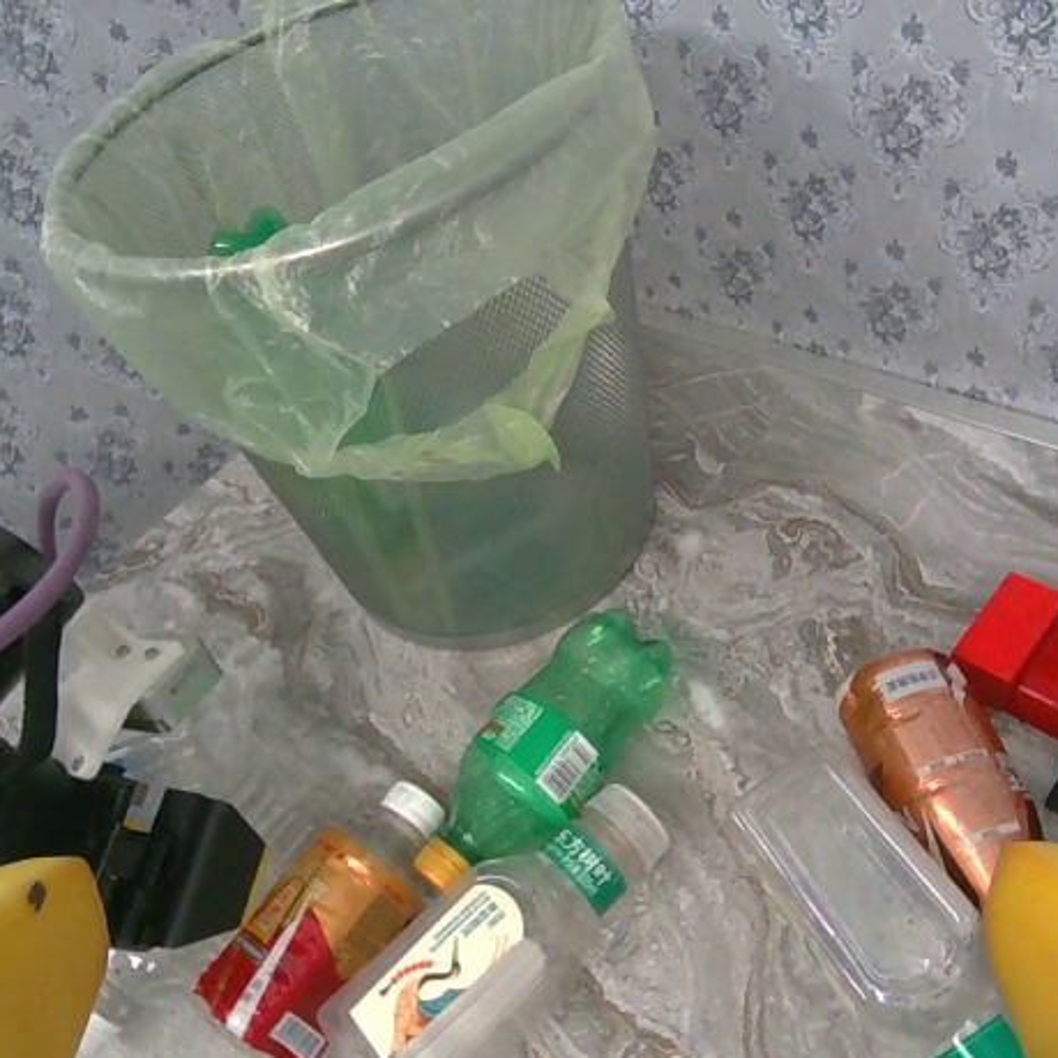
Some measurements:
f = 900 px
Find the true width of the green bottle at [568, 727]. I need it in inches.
2.4 in
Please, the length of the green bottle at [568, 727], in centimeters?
13.9 cm
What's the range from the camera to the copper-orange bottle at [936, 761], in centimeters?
37.0 cm
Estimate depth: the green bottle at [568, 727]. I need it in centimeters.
42.6 cm
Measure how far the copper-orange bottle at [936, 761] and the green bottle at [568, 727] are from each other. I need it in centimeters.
16.1 cm
